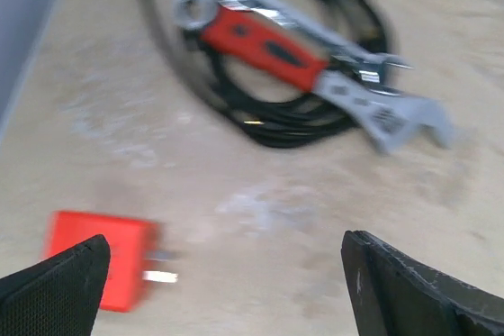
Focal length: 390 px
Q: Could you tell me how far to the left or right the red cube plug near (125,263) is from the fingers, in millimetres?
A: left by 72 millimetres
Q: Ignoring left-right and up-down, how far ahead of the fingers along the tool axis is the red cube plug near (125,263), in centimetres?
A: 4.0 centimetres
